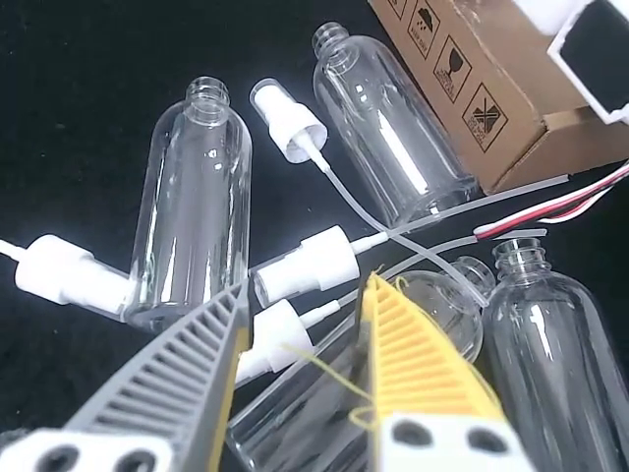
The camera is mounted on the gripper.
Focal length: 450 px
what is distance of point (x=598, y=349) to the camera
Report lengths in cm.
15.8 centimeters, roughly.
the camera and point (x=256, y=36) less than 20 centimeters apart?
No
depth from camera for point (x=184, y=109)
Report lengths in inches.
Roughly 7.8 inches.
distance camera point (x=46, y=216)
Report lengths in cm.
Around 20.3 centimeters.
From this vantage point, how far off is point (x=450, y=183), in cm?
Looks like 19.0 centimeters.
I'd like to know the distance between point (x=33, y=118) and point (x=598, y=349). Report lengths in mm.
270 millimeters or so.
